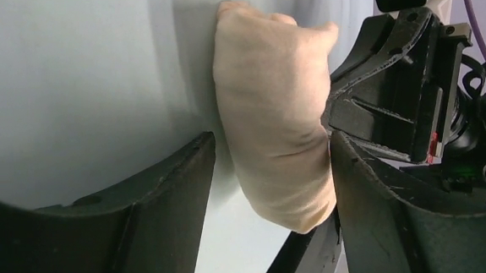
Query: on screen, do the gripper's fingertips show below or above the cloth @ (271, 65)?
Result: below
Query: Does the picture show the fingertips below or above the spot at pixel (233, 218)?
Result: above
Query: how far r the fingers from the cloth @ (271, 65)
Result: 1.4 inches
